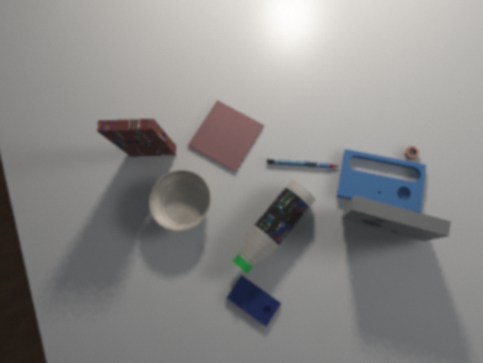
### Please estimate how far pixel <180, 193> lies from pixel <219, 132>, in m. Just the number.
0.12

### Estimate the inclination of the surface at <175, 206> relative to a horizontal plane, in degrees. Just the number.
0

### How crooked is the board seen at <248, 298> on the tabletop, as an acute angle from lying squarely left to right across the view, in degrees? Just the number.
35

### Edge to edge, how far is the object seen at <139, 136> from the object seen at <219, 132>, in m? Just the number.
0.02

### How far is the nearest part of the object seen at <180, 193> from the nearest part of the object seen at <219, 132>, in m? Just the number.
0.05

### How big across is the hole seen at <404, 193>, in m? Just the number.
0.02

